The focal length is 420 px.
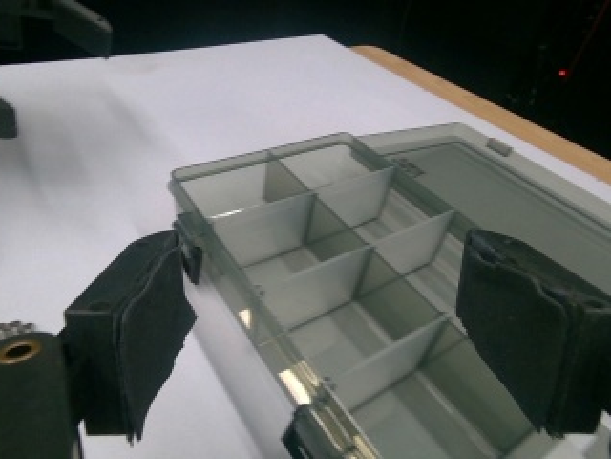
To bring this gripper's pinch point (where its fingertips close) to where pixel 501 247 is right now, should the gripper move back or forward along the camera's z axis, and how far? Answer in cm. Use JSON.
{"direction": "back", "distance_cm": 2.4}

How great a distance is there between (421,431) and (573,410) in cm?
12.4

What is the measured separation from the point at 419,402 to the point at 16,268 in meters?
0.22

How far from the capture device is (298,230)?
0.797 ft

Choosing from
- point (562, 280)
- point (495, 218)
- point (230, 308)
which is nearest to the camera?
point (562, 280)

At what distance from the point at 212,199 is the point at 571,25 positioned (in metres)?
1.91

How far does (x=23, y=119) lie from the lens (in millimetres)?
327

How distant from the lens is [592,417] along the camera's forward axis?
2.75 inches

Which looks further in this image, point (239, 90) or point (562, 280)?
point (239, 90)

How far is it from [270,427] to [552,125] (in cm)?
198.5

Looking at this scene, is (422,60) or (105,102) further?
(422,60)

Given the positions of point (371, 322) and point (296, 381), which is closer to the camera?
point (296, 381)

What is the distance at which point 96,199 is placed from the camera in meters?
0.27

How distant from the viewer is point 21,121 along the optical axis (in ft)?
1.06

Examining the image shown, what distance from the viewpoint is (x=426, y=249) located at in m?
0.24

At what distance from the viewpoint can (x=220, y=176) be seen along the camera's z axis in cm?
24.4

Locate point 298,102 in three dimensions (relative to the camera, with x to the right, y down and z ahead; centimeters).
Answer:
(-0.7, -12.7, 41.7)

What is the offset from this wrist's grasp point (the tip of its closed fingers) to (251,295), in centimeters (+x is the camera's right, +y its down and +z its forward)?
(-2.6, 2.1, 6.0)

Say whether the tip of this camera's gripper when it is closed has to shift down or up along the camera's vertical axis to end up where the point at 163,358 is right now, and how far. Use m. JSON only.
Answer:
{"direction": "down", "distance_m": 0.018}

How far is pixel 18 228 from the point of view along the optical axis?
23.8 centimetres

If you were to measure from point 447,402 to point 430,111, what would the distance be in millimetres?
324

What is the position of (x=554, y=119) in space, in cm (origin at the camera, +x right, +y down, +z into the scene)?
(103.0, -45.5, 176.6)

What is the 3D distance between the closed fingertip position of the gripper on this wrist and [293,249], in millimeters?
139

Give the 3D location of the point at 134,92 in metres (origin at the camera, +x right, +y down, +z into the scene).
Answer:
(-0.164, -0.131, 0.388)

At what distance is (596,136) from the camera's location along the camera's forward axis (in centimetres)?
154.7

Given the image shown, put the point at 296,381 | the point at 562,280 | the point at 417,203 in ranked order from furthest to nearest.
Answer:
1. the point at 417,203
2. the point at 296,381
3. the point at 562,280

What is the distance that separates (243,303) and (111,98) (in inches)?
11.27
